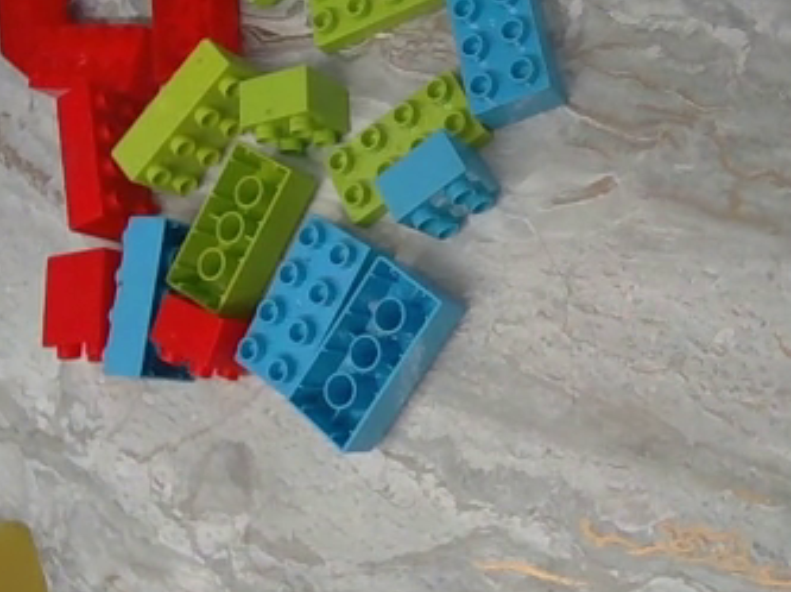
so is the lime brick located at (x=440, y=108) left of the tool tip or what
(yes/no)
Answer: yes
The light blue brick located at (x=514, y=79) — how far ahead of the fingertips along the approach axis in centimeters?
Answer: around 24.4 centimetres
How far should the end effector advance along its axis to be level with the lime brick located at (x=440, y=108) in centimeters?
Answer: around 26.4 centimetres
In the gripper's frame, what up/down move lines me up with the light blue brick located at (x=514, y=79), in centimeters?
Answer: 2.7 centimetres down
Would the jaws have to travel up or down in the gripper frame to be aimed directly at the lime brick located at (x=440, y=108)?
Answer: down
